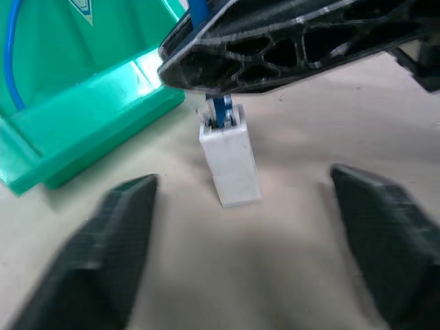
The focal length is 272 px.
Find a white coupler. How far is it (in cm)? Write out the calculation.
Pixel: (230, 165)
Endpoints: (206, 161), (252, 151)
Span in the image = √((252 - 206)² + (161 - 151)²) = 47 px
True span ≈ 1.6 cm
Distance from the camera = focal length × true span / span in the image = 272 × 1.6 / 47 = 9.3 cm
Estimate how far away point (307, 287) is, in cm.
8.3
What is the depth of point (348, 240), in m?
0.091
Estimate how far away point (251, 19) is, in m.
0.060
